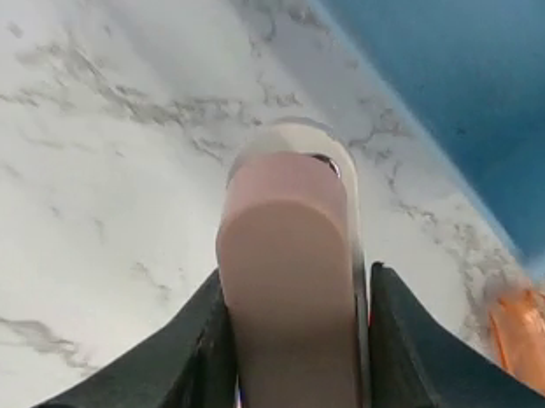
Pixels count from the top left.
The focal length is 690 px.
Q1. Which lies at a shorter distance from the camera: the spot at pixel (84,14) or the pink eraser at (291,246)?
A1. That would be the pink eraser at (291,246).

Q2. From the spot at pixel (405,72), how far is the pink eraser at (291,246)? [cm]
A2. Just about 11.8 centimeters.

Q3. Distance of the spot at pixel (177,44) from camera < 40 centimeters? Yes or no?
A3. Yes.

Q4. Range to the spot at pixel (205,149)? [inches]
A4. Looks like 9.1 inches.

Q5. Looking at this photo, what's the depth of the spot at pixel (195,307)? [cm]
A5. Its depth is about 11.8 centimeters.

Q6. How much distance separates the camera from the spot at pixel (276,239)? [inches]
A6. I'd estimate 4.5 inches.

